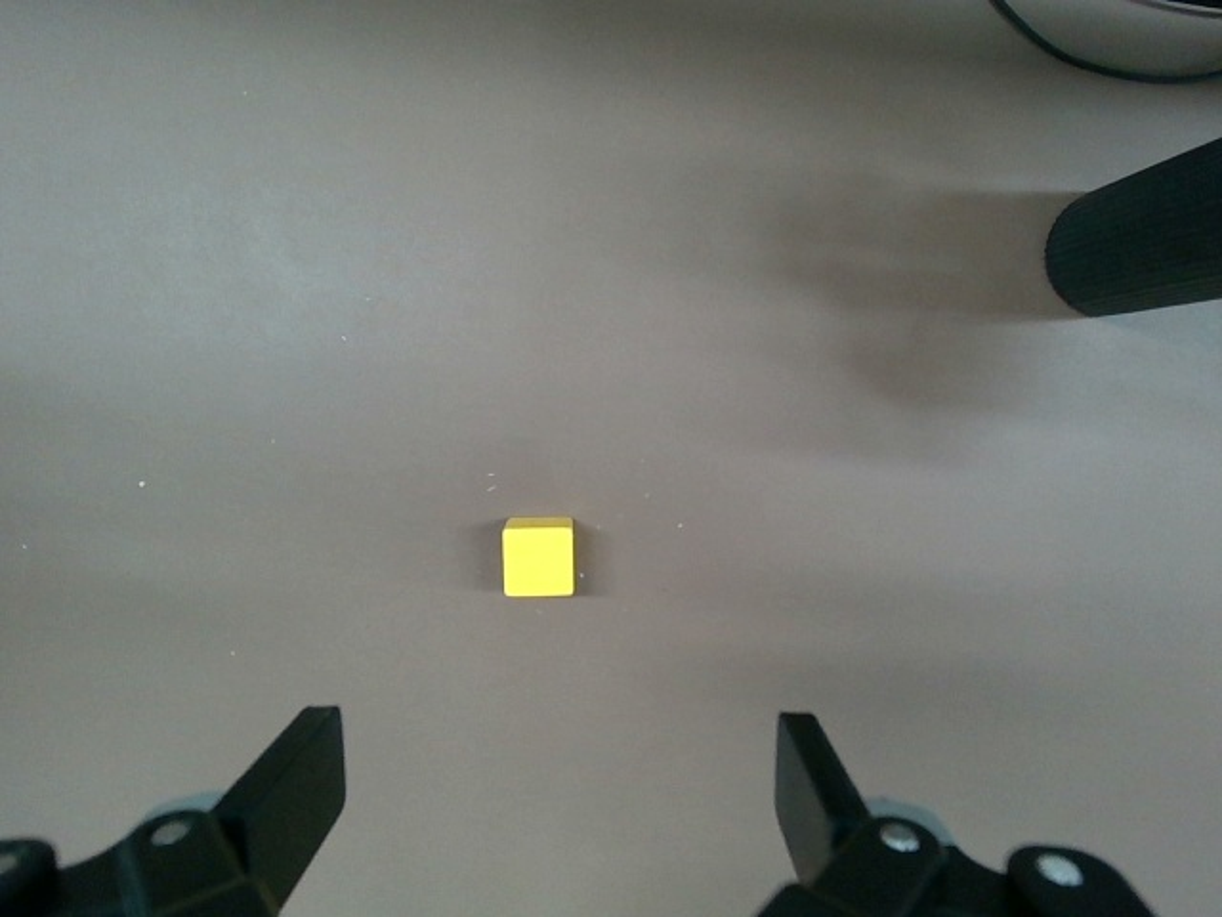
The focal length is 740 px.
* **the block depth (from camera):** 53 cm
* **the block - width:** 5 cm
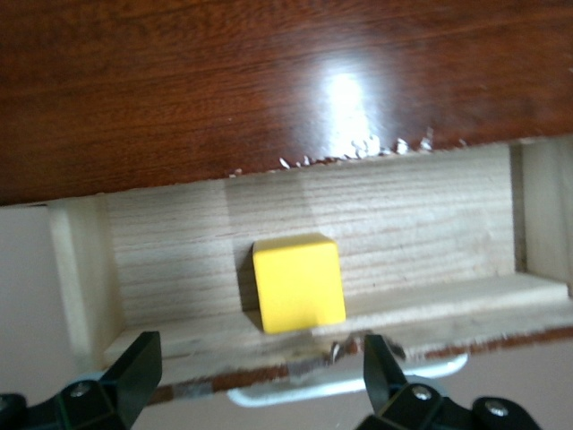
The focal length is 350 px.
* **the block depth (from camera):** 21 cm
